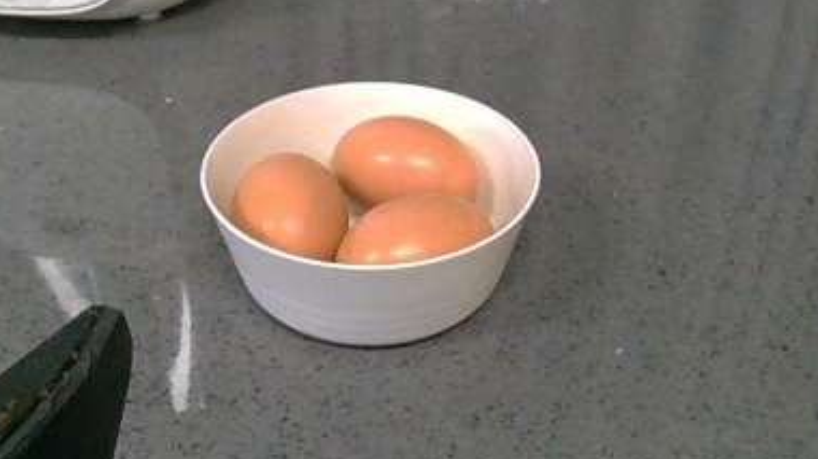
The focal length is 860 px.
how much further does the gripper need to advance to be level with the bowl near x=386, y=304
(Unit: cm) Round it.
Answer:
13 cm
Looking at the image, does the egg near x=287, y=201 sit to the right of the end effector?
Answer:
no
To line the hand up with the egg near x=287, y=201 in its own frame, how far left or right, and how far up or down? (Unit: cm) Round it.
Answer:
left 4 cm, down 10 cm
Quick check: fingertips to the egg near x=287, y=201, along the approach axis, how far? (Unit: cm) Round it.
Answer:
17 cm
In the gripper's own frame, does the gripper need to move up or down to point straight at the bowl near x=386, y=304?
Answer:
down
